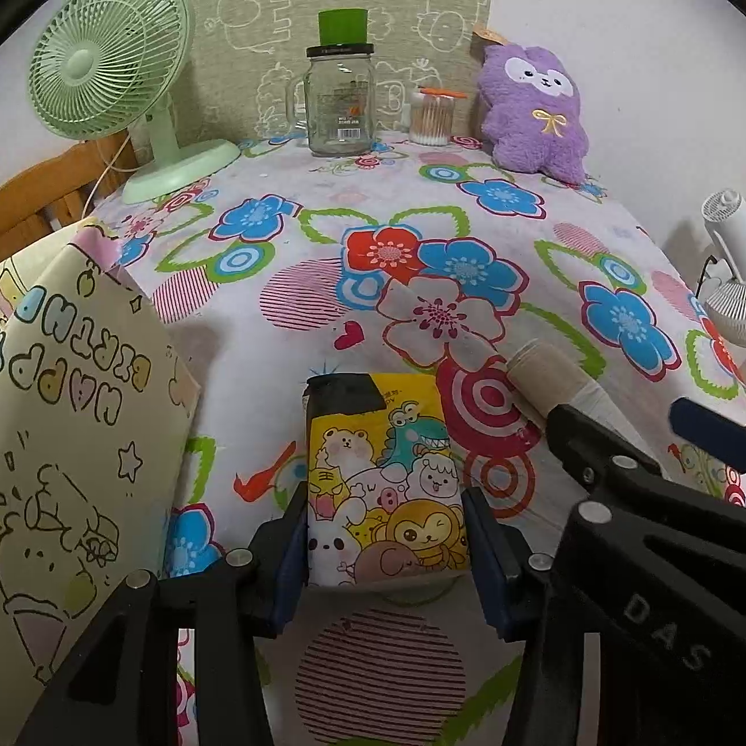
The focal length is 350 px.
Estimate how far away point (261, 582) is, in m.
0.07
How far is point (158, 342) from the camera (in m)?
0.11
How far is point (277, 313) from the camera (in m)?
0.18
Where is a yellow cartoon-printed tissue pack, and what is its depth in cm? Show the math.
Pixel: (387, 488)
Endpoints: (308, 482), (460, 479)
Size in the image = √((460 - 308)² + (482 - 479)²) = 152 px
Real size ≈ 4.8 cm
Distance = focal length · real size / size in the image = 350 · 4.8 / 152 = 11.1 cm
